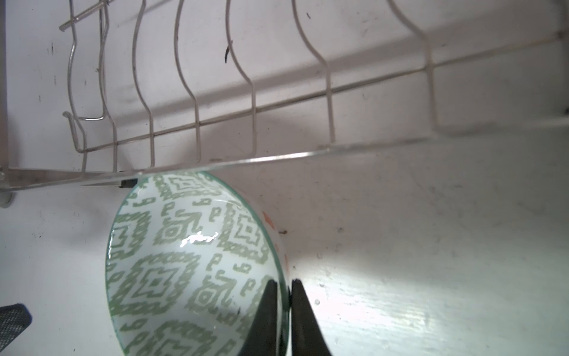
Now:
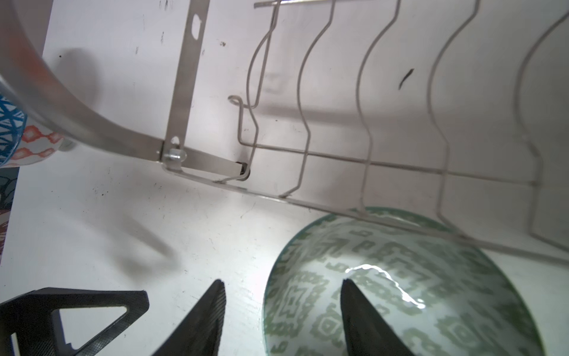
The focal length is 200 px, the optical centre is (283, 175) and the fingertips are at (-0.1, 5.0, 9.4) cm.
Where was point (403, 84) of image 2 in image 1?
[227, 59]
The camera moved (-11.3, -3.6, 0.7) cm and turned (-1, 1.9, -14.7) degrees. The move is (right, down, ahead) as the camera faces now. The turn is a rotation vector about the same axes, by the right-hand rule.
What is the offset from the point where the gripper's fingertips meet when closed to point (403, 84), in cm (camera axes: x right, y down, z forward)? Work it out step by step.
Match in image 1: (227, 59)
Lens distortion: small
Without the rotation = (227, 59) rotated by (1, -1.9, 14.7) degrees = (252, 42)
Disparity in x = 252 − 403 = -151 px
Pixels from centre = 252 − 283 = -31 px
Depth = (focal length × move right − pixels from centre × move ahead) / disparity = (200 × (-11.3) − (-31) × 0.7) / (-151) = (-2260 − (-21.7)) / (-151) = -2238.3 / (-151) = 14.8 cm
Right of the camera ≈ 8.9 cm
Down from the camera ≈ -6.3 cm
From the fingertips = (right, down, depth) − fingertips = (8.9, -6.3, 14.8) − (-0.1, 5.0, 9.4) = (9.0, -11.3, 5.4) cm
Between the fingers? no
